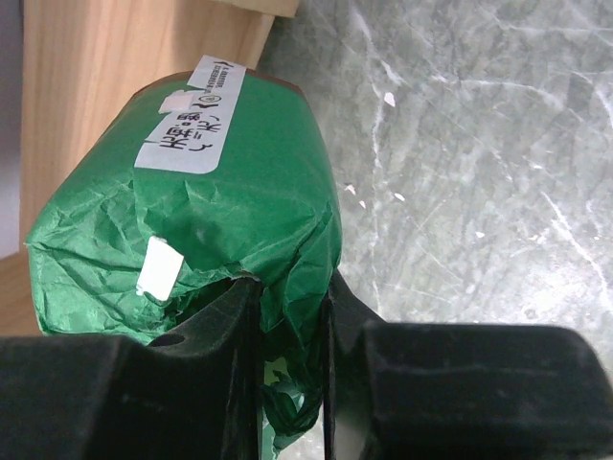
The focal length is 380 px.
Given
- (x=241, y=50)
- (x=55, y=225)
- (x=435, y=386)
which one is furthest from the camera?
(x=241, y=50)

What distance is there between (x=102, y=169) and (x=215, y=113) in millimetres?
45

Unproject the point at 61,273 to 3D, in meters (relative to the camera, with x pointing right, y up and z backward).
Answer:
(-0.076, -0.014, -0.112)

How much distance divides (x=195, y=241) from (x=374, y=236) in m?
0.229

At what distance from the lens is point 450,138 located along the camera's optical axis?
0.887 ft

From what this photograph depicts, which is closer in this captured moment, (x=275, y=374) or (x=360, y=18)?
(x=275, y=374)

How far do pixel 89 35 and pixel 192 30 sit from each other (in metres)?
0.098

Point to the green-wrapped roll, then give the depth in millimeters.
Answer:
(239, 172), 114 millimeters

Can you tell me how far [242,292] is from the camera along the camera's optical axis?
111mm

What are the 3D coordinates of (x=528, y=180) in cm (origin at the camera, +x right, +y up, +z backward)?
(14.9, 3.2, -26.0)

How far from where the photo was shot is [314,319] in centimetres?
11.9

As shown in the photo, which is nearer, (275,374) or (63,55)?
(275,374)

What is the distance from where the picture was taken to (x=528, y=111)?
24.5 cm

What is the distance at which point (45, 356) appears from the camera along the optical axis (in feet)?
0.106

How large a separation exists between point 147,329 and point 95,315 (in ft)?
0.053

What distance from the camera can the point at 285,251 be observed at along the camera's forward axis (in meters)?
0.113

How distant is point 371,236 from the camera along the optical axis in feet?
1.066

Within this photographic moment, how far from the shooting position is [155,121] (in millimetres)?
132
